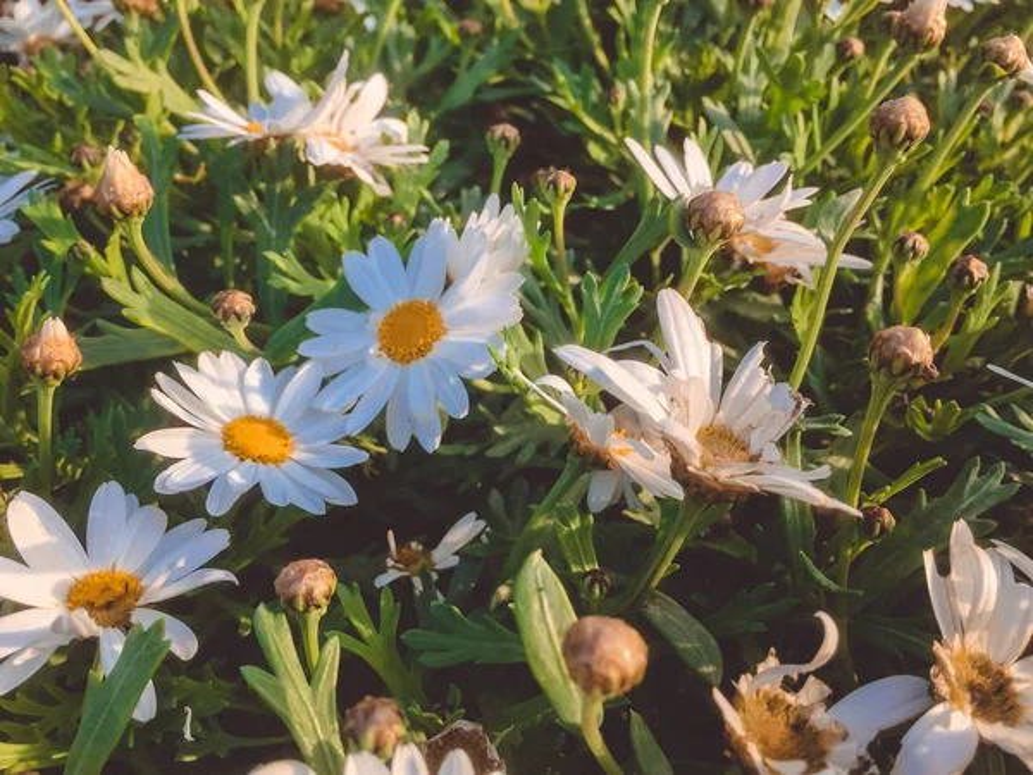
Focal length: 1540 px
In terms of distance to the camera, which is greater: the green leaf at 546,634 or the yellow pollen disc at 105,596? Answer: The yellow pollen disc.
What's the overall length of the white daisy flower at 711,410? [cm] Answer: 5.7 cm.
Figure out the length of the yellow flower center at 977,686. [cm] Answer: 1.9 cm.
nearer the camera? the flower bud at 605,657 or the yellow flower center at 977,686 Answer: The flower bud.
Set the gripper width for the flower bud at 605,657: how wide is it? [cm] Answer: 1.2 cm.
